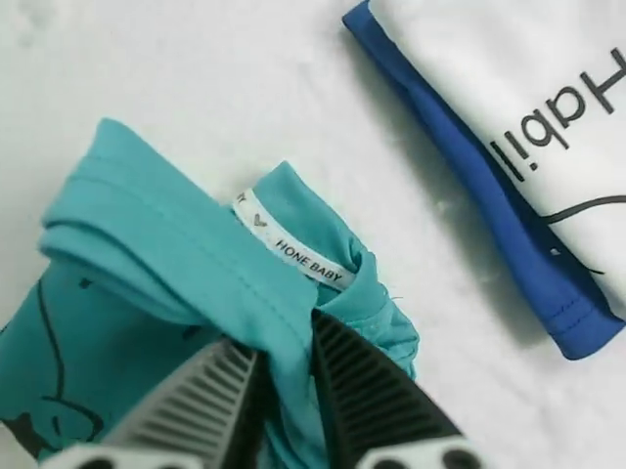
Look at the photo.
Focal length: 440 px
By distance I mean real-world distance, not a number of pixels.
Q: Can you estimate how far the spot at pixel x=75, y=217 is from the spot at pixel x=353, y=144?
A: 12.2 cm
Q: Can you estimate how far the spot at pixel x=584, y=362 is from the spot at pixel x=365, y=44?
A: 16.5 cm
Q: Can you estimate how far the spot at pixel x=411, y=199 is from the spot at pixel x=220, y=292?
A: 10.9 cm
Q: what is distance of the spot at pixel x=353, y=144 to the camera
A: 19.2 cm
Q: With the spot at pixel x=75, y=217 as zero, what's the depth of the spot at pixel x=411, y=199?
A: 9.3 cm
